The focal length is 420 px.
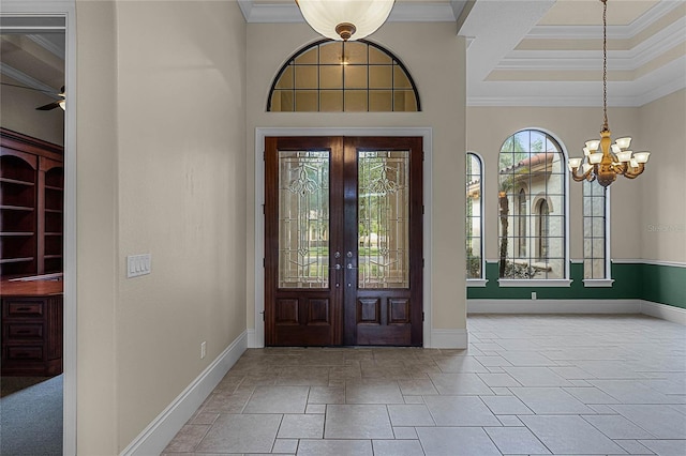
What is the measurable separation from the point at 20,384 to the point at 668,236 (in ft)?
27.0

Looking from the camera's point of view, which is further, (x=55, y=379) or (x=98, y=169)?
(x=55, y=379)

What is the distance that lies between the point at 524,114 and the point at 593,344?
3.73 metres

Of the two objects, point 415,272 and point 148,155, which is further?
point 415,272

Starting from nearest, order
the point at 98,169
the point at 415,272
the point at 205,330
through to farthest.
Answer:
1. the point at 98,169
2. the point at 205,330
3. the point at 415,272

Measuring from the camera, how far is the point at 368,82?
495 cm

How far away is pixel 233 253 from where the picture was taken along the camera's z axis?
4266mm

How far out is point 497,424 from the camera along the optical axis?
9.54ft

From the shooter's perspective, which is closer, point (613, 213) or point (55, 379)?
point (55, 379)

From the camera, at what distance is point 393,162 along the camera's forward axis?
190 inches

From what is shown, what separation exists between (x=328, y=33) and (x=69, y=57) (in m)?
1.35

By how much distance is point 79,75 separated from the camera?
2.08m

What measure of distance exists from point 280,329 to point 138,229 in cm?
275

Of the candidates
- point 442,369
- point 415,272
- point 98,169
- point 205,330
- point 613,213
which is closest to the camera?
point 98,169

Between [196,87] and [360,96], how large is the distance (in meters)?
2.19

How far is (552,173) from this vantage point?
7.09 m

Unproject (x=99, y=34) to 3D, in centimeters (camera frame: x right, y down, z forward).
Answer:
(-121, -96, 211)

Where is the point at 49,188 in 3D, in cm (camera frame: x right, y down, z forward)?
(-400, -53, 580)

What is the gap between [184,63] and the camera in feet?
9.91

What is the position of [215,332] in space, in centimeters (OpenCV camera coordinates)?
(-111, 91, 370)

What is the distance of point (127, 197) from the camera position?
2236 millimetres

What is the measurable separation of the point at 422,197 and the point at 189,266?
2.71 m

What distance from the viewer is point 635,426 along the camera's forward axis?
9.50ft
